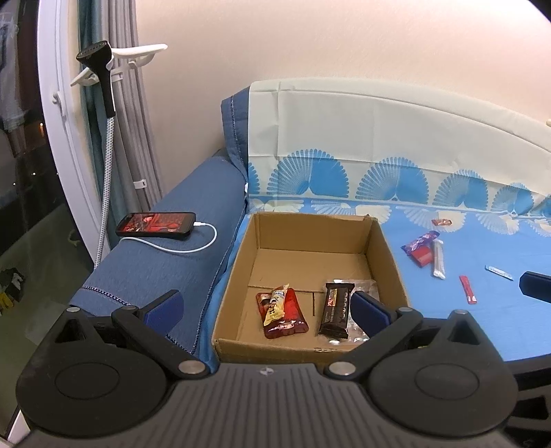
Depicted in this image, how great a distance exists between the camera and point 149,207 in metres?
0.94

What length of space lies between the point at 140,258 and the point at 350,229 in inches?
17.53

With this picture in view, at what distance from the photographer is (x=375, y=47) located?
2.322ft

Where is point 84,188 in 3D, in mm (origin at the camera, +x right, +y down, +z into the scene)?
(-827, -188, 917)

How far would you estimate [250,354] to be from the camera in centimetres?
30.8

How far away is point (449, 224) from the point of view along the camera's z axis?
70.1 cm

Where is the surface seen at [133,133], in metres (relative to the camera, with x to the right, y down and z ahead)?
(-0.552, -0.399, 0.887)

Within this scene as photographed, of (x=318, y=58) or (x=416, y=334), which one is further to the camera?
(x=318, y=58)

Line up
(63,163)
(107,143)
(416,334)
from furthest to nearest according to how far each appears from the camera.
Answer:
(63,163), (107,143), (416,334)

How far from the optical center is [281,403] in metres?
0.05

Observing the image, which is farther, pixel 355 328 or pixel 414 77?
pixel 414 77

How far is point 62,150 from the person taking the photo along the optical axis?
2.555ft

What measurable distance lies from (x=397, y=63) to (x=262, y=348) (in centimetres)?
101.5

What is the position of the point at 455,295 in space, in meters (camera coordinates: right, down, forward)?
(0.443, 0.154, 0.475)

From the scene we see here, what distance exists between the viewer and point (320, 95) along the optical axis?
0.72 metres

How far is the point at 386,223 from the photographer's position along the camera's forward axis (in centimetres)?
74.3

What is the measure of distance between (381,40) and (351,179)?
0.57m

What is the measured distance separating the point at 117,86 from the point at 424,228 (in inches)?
43.19

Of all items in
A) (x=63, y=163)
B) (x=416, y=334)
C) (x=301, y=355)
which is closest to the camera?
(x=416, y=334)

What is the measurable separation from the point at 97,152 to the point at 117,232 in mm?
573

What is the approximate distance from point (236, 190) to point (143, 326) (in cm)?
67.8

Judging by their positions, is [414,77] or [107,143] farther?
[414,77]

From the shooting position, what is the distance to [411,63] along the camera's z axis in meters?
0.71
